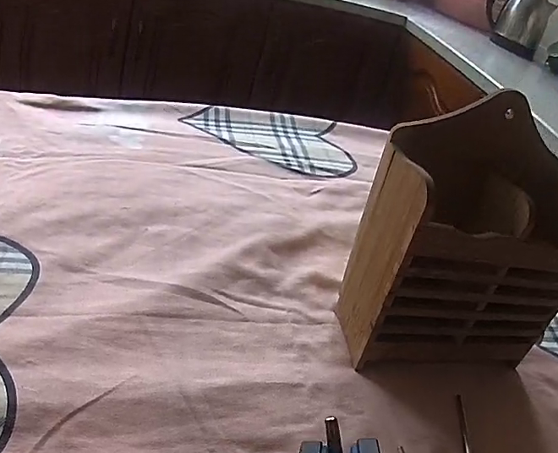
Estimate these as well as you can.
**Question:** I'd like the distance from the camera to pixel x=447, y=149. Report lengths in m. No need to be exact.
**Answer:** 0.31 m

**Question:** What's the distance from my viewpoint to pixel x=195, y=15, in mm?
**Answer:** 1259 mm

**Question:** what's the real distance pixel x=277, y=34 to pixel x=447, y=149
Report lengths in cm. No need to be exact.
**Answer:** 112 cm

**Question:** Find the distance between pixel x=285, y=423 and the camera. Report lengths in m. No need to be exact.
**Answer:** 0.28 m

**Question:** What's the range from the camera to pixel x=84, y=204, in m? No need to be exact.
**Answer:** 0.41 m

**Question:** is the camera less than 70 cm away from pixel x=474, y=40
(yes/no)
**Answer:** No

